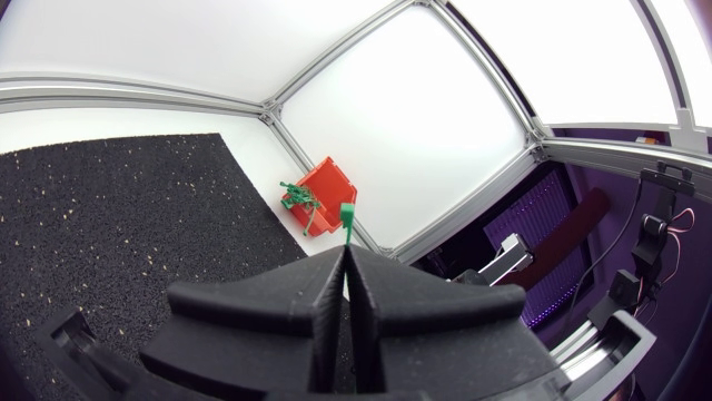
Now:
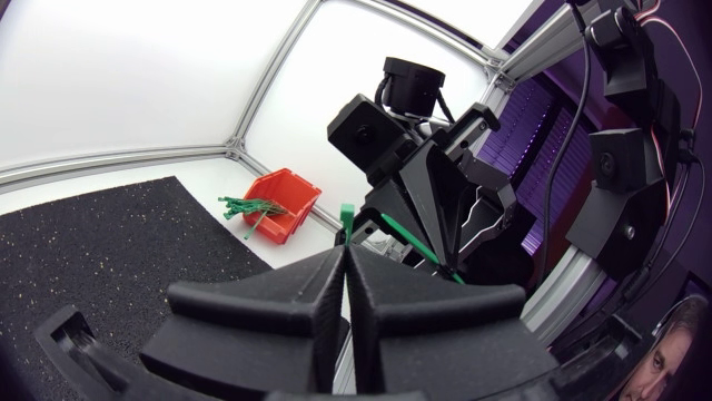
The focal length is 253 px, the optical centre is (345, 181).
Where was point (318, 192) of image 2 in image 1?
[354, 191]
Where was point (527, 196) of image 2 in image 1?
[493, 233]
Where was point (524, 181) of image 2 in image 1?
[495, 218]
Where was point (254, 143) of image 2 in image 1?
[292, 113]
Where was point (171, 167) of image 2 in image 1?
[211, 119]
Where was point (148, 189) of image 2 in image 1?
[193, 147]
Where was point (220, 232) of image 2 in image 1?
[269, 217]
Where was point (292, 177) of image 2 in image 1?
[333, 168]
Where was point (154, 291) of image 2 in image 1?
hidden
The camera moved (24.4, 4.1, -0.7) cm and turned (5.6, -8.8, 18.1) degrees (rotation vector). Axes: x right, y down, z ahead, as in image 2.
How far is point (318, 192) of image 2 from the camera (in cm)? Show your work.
Same point in image 1: (354, 191)
Lens distortion: small
Without the rotation = (354, 191) rotated by (-5.6, 8.8, -18.1) degrees = (400, 206)
Parallax in x = 400 − 318 = 82 px
Pixels from centre = 400 − 345 = 55 px
Depth = (focal length × move right − pixels from centre × move ahead) ÷ parallax = (253 × 24.4 − 55 × (-0.7)) ÷ 82 = (6173.2 − (-38.5)) ÷ 82 = 6211.7 ÷ 82 = 75.8 cm
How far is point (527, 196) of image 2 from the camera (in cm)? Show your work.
Same point in image 1: (493, 233)
Lens distortion: too large to triangulate
Estimated depth ≈ 212.6 cm
